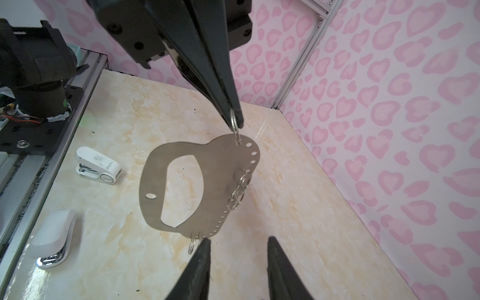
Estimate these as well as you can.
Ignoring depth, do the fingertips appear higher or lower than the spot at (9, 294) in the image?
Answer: In the image, the fingertips appear higher than the spot at (9, 294).
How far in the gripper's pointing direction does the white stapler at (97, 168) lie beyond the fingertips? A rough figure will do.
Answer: Looks like 7 inches.
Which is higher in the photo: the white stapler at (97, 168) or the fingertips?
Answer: The white stapler at (97, 168) is higher in the photo.
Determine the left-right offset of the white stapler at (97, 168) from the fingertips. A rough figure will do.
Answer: 9 inches left, more or less.
